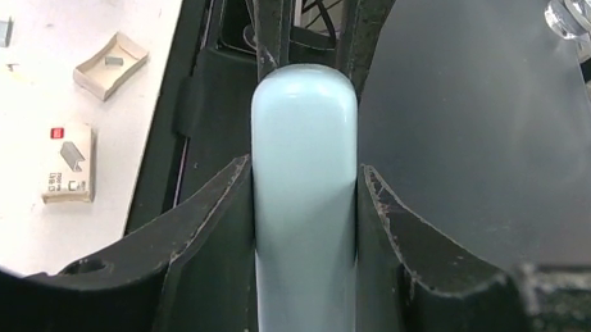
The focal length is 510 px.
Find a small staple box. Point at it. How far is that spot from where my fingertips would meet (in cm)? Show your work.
Where the fingertips would meet: pixel (304, 174), depth ≈ 14.9 cm
Small staple box: pixel (69, 167), depth ≈ 34.1 cm
Forward = object depth − fingertip depth = 34.1 − 14.9 = 19.2 cm
Right of the fingertips ≈ -16.6 cm
Down from the fingertips ≈ 1.8 cm
Straight-line distance = √(forward² + right² + down²) = √(19.2² + (-16.6)² + 1.8²) = 25.4 cm
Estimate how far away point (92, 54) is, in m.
0.402
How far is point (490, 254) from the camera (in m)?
0.484
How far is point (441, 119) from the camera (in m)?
0.538
